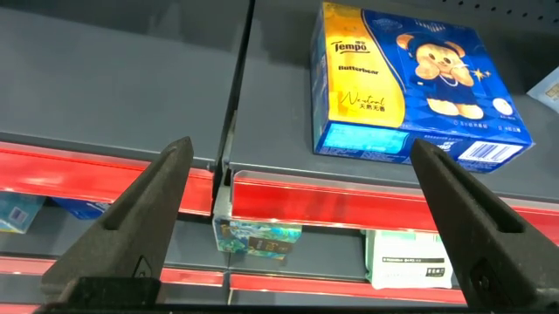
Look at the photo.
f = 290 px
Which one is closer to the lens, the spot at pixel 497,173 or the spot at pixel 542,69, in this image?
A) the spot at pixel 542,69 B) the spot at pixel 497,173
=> B)
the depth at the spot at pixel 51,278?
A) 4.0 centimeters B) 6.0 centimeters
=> B)
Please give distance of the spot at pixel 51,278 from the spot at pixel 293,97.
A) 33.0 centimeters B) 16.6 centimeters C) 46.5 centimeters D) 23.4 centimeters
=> D)
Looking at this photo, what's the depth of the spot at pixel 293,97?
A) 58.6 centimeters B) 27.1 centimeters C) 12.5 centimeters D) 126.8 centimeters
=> B)
